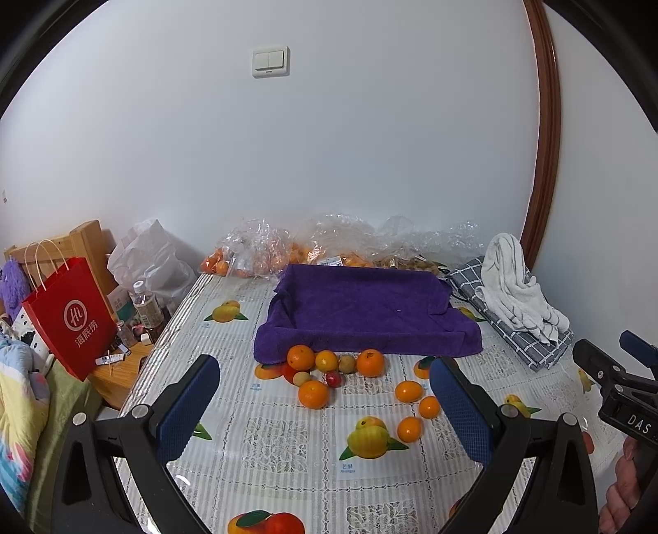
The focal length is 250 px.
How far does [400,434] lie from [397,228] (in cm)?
45.5

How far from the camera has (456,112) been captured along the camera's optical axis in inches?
18.31

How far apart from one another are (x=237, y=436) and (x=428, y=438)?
0.24 metres

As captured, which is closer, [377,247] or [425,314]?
[425,314]

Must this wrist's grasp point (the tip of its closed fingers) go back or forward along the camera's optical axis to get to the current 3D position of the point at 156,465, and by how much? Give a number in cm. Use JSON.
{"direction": "back", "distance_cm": 8.9}

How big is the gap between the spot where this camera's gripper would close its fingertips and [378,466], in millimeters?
217

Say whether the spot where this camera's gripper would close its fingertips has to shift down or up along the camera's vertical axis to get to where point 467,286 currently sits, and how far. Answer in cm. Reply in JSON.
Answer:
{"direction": "up", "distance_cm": 3.2}

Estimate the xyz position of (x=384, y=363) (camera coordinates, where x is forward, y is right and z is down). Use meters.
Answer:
(0.351, 0.086, 0.114)

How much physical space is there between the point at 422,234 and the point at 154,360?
0.61 m

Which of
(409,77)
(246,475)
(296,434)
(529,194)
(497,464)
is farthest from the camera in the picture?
(529,194)

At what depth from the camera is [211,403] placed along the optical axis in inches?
11.77

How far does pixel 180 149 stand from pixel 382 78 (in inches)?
21.49

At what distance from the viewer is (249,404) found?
0.31 m

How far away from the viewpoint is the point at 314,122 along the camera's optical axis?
19.92 inches

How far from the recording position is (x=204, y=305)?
1.561 feet

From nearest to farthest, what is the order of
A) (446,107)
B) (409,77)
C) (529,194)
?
1. (409,77)
2. (446,107)
3. (529,194)

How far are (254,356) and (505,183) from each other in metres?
0.78

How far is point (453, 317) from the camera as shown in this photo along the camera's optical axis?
42.7 centimetres

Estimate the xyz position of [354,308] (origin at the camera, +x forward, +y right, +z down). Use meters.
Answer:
(0.484, 0.057, 0.045)

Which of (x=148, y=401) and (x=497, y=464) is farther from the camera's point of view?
(x=148, y=401)

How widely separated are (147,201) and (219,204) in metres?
0.26

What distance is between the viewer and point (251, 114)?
491 mm

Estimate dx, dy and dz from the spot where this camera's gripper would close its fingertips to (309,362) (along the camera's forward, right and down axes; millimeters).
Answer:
(224, -22, 77)

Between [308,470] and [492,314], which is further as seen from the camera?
[492,314]

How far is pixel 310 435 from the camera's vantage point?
0.902 feet

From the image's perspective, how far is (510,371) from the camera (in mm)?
343

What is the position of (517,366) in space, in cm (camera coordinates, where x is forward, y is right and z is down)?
(34.8, 35.3, 14.8)
